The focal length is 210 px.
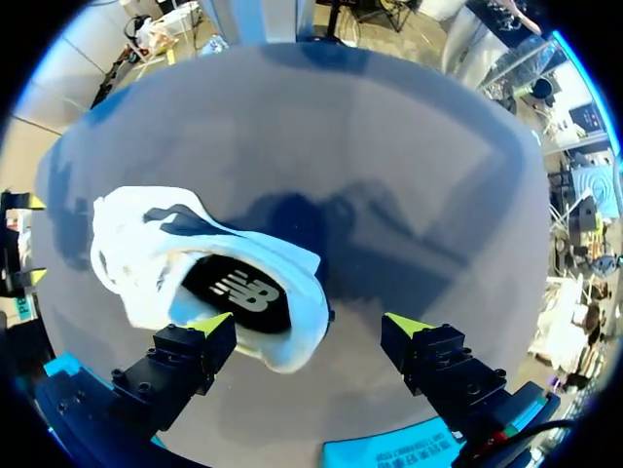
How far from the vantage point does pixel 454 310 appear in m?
0.224

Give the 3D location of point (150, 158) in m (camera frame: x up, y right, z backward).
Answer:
(0.107, -0.212, -0.197)

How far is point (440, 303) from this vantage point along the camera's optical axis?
0.223 metres

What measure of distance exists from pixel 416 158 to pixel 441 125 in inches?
3.33

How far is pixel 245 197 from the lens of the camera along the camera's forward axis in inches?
8.15

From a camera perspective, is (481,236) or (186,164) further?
(481,236)

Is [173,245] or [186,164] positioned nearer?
[173,245]

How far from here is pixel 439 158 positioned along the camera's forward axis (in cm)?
21.7

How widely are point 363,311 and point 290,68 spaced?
12.52 inches

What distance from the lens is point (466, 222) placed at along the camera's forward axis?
8.72 inches

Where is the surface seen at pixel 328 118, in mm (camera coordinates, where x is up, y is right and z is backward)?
(138, 21, -208)

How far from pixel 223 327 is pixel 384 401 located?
0.939 ft

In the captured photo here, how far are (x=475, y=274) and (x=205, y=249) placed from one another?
1.078ft

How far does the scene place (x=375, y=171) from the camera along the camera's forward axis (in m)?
0.213

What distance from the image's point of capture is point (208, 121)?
0.200m

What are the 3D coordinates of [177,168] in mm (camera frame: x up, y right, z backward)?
(85, -160, -201)

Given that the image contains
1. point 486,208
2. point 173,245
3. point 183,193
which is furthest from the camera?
point 486,208

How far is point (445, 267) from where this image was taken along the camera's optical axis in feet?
0.726

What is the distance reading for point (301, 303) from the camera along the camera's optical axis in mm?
120

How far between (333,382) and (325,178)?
0.250m

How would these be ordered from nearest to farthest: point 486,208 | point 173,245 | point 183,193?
point 173,245 < point 183,193 < point 486,208

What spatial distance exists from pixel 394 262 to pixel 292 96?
0.756 feet
